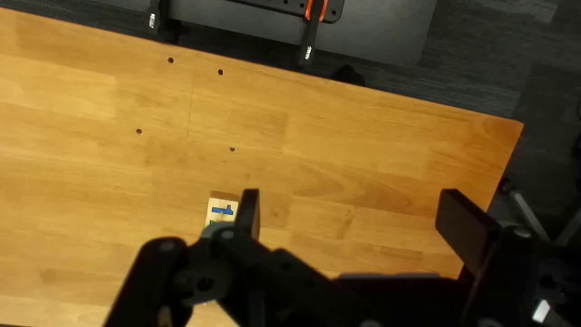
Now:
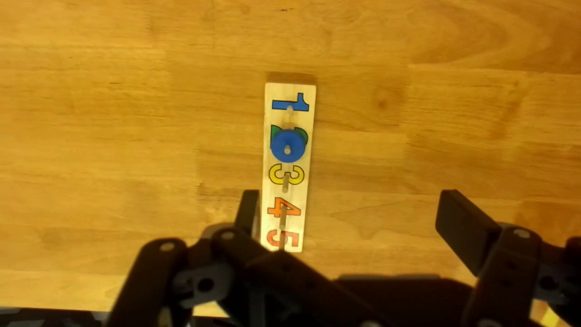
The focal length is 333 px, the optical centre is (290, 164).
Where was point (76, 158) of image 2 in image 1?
[82, 226]
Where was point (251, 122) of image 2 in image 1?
[198, 216]
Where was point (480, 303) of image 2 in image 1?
on the gripper
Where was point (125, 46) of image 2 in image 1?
[129, 167]
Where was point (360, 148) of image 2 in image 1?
[263, 236]
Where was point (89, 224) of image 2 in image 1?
[80, 268]
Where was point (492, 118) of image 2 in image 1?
[336, 227]
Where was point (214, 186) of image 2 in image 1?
hidden
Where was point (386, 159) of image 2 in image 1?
[278, 244]
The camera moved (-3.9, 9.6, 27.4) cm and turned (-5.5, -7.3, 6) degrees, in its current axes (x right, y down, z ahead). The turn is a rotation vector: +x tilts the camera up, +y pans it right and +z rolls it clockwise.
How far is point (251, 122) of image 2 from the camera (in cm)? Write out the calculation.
Match in image 1: (198, 216)
Lens distortion: small
Corrected for the turn = (198, 216) rotated by (5.5, 7.3, -6) degrees = (247, 190)
Shift in y = 190 - 122 = 68 px
Pixels from centre = 190 - 164 = 26 px
Depth = (focal length * move down - pixels from centre * move ahead) / shift = (333 * 9.6 - 26 * 27.4) / 68 = (3196.8 - 712.4) / 68 = 2484.4 / 68 = 36.5 cm
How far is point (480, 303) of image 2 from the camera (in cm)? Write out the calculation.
Match in image 1: it moves with the camera, so can't triangulate
Estimated depth ≈ 7.5 cm
